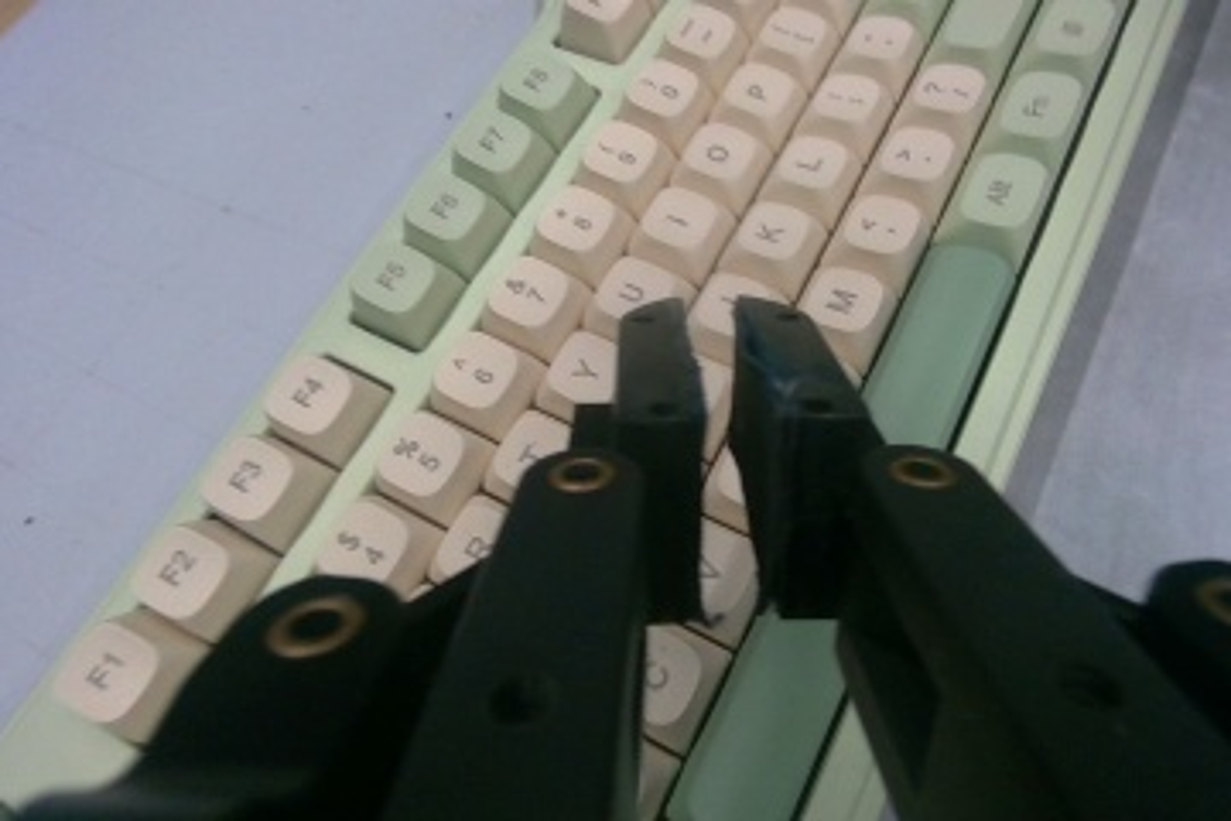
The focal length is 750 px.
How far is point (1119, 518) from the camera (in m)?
0.144
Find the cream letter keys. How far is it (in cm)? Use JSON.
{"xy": [699, 213], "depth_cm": 15.3}
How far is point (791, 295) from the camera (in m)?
0.147
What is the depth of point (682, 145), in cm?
16.2
